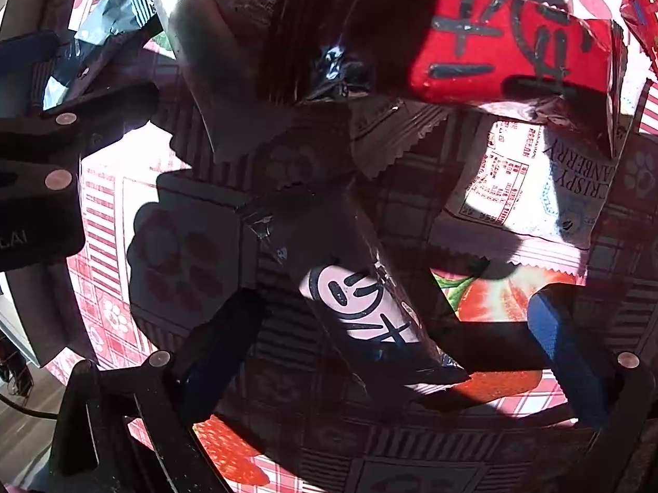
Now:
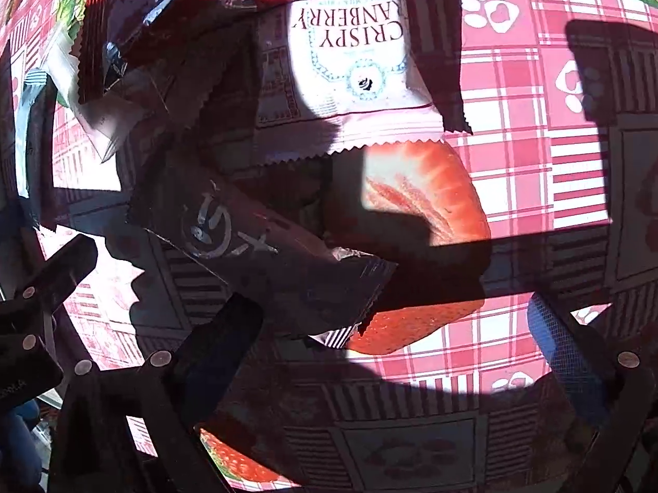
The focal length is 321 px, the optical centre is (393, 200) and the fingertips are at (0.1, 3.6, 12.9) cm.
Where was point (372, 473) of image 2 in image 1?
out of view
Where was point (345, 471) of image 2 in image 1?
[342, 492]
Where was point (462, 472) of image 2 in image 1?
out of view
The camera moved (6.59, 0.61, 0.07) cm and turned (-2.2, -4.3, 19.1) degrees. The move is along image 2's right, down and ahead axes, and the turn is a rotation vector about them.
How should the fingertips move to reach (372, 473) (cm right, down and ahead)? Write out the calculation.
In image 1: out of view, so can't triangulate
Estimated depth: about 14.9 cm
Right of the camera: about -1.4 cm
Down from the camera: about 17.4 cm
Offset = (right, down, depth) - fingertips = (-1.4, 17.4, 14.9) - (0.1, 3.6, 12.9) = (-1.5, 13.8, 2.0) cm
Is that point where the fingertips would close? no
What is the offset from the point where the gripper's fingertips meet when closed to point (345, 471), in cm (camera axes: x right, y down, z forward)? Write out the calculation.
In image 1: (342, 492)
Lens distortion: too large to triangulate
Estimated depth: about 15.0 cm
Right of the camera: about -3.1 cm
Down from the camera: about 17.5 cm
Offset = (right, down, depth) - fingertips = (-3.1, 17.5, 15.0) - (0.1, 3.6, 12.9) = (-3.2, 13.9, 2.1) cm
Is that point where the fingertips would close? no
